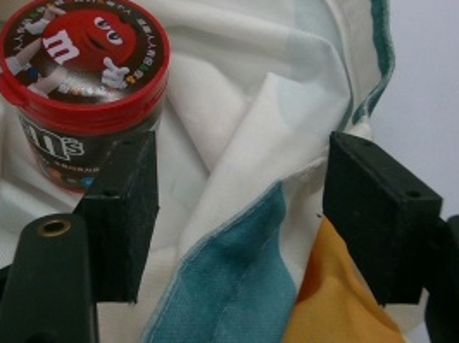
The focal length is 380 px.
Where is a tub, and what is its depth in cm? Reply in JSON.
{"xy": [80, 59], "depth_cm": 13.6}
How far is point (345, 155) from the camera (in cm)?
9.0
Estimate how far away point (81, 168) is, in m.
0.16
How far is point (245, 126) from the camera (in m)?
0.17
